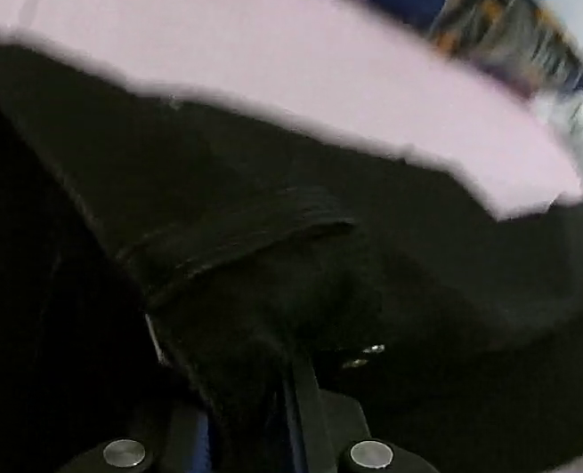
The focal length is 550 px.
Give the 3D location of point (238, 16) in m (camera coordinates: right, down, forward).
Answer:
(-0.037, -0.158, 0.369)

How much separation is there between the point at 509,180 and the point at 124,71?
16.55 inches

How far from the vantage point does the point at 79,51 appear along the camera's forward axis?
0.257 metres

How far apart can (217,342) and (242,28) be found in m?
0.314

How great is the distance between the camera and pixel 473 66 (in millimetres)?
655

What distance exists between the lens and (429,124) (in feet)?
1.560

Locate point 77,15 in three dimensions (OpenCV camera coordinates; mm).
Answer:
(-117, -122, 269)

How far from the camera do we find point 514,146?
61.2cm

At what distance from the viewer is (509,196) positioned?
1.703 feet

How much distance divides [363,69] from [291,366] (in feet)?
1.271

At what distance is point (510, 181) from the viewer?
540 mm

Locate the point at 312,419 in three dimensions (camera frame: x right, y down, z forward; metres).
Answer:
(0.004, 0.031, 0.088)

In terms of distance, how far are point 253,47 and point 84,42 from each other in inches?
5.19

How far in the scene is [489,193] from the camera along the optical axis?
0.487 metres

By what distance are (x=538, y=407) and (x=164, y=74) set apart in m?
0.282

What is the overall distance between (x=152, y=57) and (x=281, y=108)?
0.091m

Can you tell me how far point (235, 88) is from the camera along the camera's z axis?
322 millimetres

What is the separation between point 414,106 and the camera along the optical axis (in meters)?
0.475
